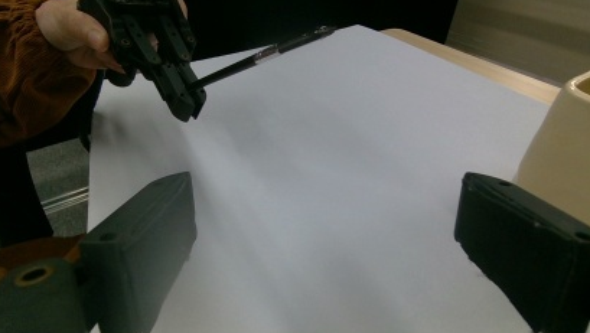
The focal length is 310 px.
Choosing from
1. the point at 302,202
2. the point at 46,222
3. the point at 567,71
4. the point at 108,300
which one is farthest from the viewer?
the point at 567,71

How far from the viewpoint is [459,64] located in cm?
51.1

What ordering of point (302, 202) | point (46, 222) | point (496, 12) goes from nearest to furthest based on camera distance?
point (302, 202)
point (46, 222)
point (496, 12)

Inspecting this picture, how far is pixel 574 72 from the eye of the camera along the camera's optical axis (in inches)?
46.80

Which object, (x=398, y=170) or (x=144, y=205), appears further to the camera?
(x=398, y=170)

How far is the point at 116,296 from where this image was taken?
6.1cm

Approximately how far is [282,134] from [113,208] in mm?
180

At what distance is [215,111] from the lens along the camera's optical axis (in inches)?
15.64

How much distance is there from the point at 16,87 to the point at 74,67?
0.051m

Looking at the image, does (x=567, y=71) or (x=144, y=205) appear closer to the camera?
(x=144, y=205)

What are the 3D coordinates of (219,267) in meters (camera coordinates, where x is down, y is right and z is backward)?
(0.073, -0.054, -0.227)

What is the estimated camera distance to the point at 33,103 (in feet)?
0.975

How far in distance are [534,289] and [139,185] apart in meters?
0.306

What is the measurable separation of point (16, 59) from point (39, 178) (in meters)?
1.336

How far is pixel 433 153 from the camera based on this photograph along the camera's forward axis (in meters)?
0.311

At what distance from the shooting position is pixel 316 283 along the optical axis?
8.41 inches

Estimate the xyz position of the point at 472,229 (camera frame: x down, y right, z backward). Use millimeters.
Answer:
(18, 50, -87)

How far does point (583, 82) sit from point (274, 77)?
0.355 metres

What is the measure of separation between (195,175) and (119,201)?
0.070 m

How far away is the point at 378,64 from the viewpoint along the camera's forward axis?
479 millimetres

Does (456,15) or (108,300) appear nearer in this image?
(108,300)

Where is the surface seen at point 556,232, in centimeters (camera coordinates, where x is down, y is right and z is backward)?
(1.4, 5.3, -6.3)

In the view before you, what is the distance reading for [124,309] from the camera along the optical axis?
0.061 metres
